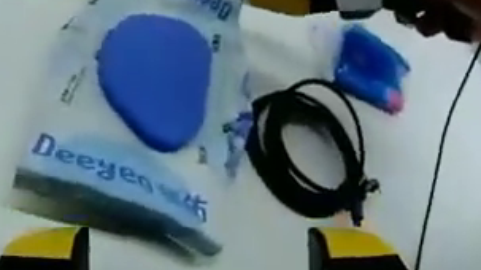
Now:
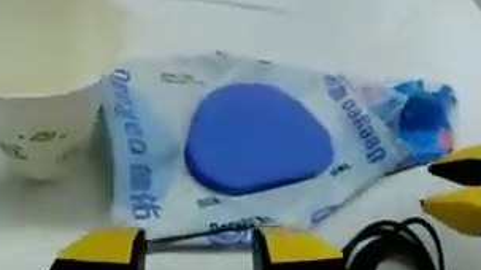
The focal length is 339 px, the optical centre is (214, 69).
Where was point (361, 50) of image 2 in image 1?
hidden
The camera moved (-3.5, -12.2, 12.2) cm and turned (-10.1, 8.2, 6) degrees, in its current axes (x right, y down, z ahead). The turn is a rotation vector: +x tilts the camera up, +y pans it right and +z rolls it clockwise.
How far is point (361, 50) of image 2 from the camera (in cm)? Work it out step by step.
In image 1: hidden, so can't triangulate
Depth by eye ≈ 37.0 cm
